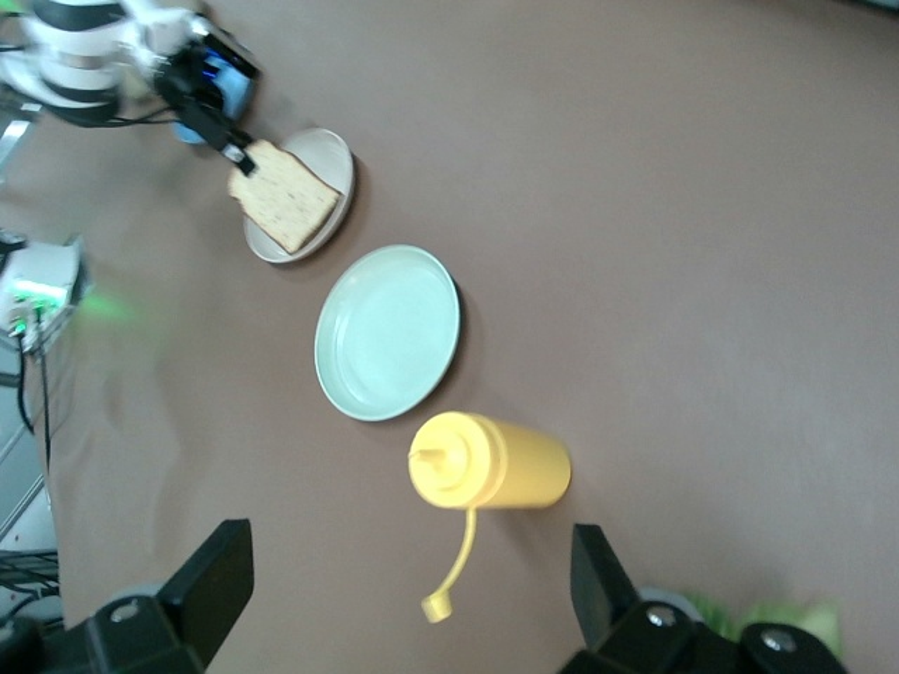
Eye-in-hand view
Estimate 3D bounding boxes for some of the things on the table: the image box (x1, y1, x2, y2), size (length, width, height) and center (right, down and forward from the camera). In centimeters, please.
- yellow squeeze bottle: [409, 411, 570, 622]; [13.4, 5.5, 17.1]; [3.1, 13.2, 41.2] cm
- light blue plate: [315, 246, 461, 421]; [18.9, 18.6, 2.0]; [-7.1, -0.4, 61.5] cm

